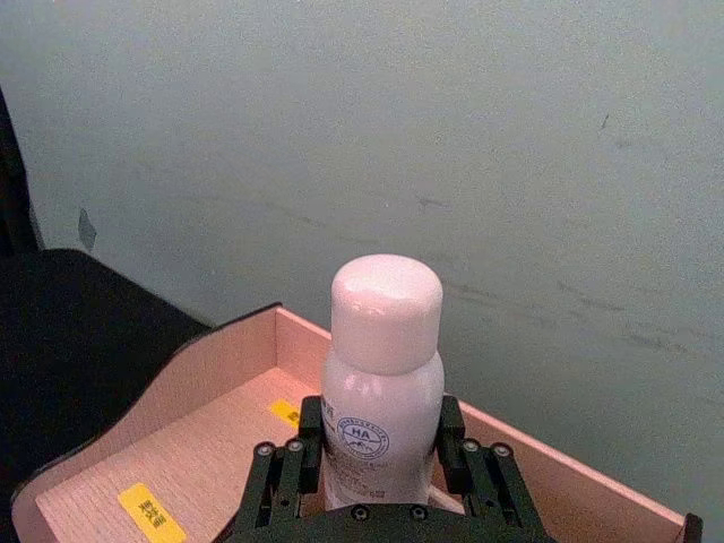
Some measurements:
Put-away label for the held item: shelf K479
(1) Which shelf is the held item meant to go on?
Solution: Shelf K479
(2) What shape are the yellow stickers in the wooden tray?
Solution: The yellow stickers are rectangular.
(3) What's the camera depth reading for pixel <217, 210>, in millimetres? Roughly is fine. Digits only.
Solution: 493
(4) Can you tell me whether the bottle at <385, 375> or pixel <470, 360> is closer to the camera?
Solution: bottle at <385, 375>
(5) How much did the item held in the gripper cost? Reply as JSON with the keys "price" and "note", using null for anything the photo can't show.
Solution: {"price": null, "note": "The photo doesn't show what it cost."}
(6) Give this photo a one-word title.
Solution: Bottle
